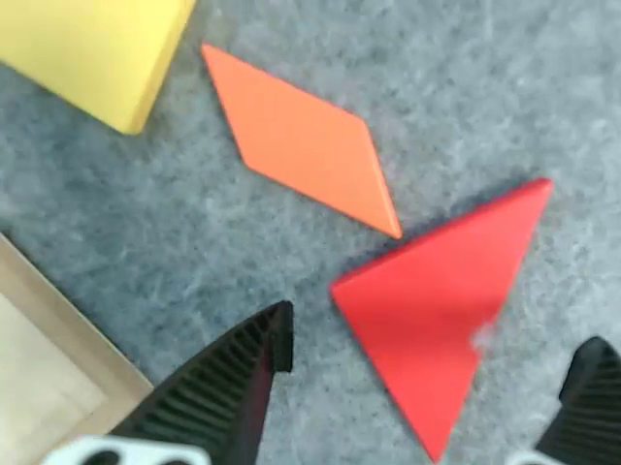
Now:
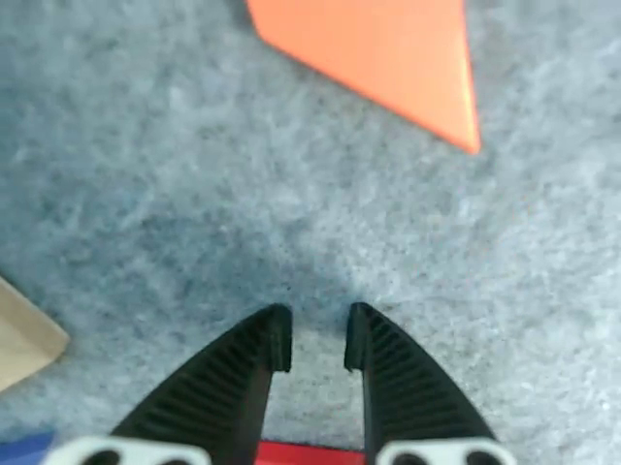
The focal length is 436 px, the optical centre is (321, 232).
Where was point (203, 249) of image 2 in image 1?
[240, 308]
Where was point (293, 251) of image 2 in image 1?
[305, 303]
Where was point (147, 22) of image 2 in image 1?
[192, 162]
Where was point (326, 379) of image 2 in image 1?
[352, 419]
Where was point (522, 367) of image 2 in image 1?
[529, 400]
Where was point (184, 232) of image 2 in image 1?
[226, 297]
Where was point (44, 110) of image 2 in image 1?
[136, 224]
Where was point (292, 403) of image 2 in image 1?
[328, 445]
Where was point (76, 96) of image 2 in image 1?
[154, 212]
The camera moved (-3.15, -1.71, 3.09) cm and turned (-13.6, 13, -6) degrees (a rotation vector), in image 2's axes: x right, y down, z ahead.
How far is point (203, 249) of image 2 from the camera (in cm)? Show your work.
Match in image 1: (240, 308)
Lens distortion: small
Corrected for the turn = (240, 308) rotated by (13.6, -13, 6) degrees = (130, 190)
Shift in x = 130 - 203 = -73 px
Pixels from centre = 130 - 321 = -191 px
Depth = (focal length * move right - pixels from centre * move ahead) / shift = (436 * (-3.15) - (-191) * 3.09) / (-73) = (-1373.4 - (-590.19)) / (-73) = -783.21 / (-73) = 10.7 cm
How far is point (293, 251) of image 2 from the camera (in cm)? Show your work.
Match in image 1: (305, 303)
Lens distortion: small
Corrected for the turn = (305, 303) rotated by (13.6, -13, 6) degrees = (202, 192)
Shift in x = 202 - 293 = -91 px
Pixels from centre = 202 - 321 = -119 px
Depth = (focal length * move right - pixels from centre * move ahead) / shift = (436 * (-3.15) - (-119) * 3.09) / (-91) = (-1373.4 - (-367.71)) / (-91) = -1005.69 / (-91) = 11.1 cm
